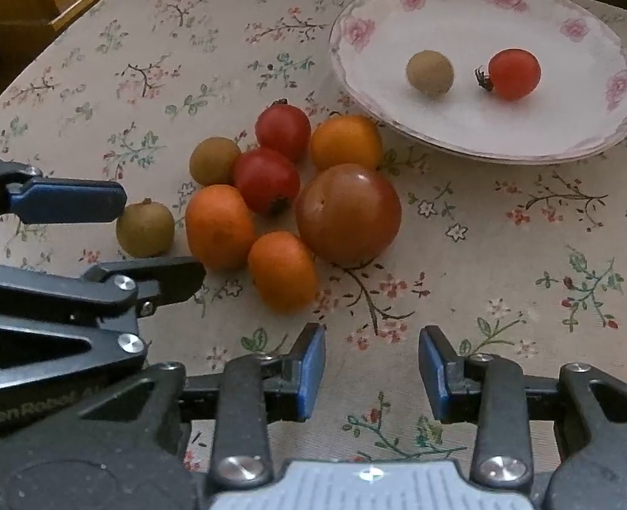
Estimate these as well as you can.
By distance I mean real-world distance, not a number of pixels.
Can you measure the spot at pixel (359, 288) to the spot at pixel (519, 227)? A rough figure will do.
About 3 in.
Distance between the spot at pixel (366, 78) and the spot at pixel (609, 288) please
A rough figure will do.
About 7 in.
For this image, determine the depth of the spot at pixel (208, 311). A rough figure will do.
About 8 in.
Estimate the true distance between the spot at pixel (220, 197) and the spot at pixel (451, 396). A rough figure will do.
About 5 in.
Range to the spot at pixel (220, 197)? A rough figure will do.
About 7 in.
I'd like to know which is nearer the camera: the spot at pixel (609, 288) or the spot at pixel (366, 78).
The spot at pixel (609, 288).
